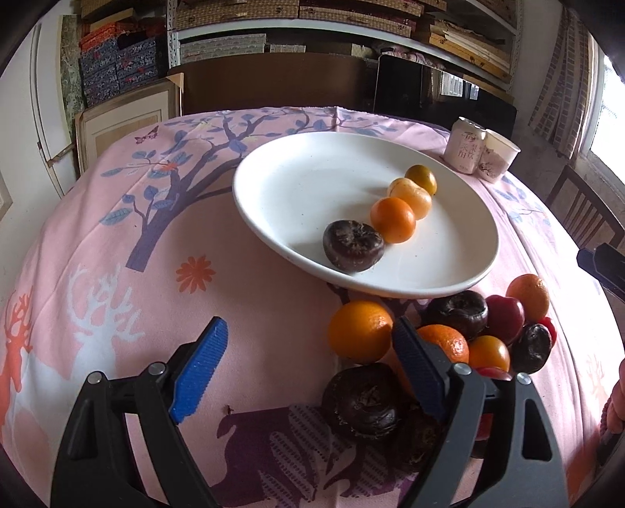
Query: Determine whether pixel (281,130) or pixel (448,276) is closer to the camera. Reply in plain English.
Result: Depth-wise, of pixel (281,130) and pixel (448,276), the nearer is pixel (448,276).
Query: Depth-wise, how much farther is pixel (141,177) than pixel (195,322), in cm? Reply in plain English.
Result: The additional distance from the camera to pixel (141,177), beyond pixel (195,322), is 11.3 centimeters.
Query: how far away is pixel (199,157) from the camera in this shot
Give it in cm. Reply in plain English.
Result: Seen from the camera, pixel (199,157) lies at a depth of 28.5 centimeters.
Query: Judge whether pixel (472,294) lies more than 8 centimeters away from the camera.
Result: Yes.
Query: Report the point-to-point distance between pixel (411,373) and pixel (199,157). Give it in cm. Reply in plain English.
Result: As the crow flies, pixel (411,373) to pixel (199,157) is 33.4 centimeters.
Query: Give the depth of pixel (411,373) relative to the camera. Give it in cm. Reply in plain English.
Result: Looking through the camera, pixel (411,373) is about 8.4 centimeters away.
